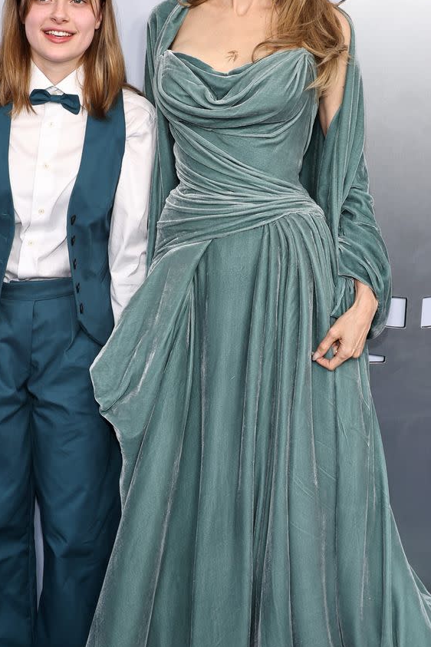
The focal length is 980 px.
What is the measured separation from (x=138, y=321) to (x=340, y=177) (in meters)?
0.46

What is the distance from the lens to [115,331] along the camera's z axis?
182 centimetres

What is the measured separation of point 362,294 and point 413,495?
0.62 m

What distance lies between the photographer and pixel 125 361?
1.81m

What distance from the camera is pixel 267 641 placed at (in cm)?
179

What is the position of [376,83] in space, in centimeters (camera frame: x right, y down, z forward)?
(33, -49, 200)

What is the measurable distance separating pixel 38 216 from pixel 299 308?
52 cm

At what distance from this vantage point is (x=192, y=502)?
6.01 ft

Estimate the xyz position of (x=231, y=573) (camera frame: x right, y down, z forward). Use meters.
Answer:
(0.03, 0.46, 1.80)

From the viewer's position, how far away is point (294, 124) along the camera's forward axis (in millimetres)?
1745

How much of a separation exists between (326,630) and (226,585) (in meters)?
0.20

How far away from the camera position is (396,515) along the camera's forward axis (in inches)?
87.0

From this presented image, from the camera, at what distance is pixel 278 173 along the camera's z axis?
176 centimetres

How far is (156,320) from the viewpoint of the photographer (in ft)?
5.85

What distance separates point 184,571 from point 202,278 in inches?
21.9

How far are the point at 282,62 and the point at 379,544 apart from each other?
92 centimetres

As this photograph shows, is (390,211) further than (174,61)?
Yes

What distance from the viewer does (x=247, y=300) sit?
1750mm

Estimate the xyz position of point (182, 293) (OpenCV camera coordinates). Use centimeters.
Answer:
(-6, -5, 176)
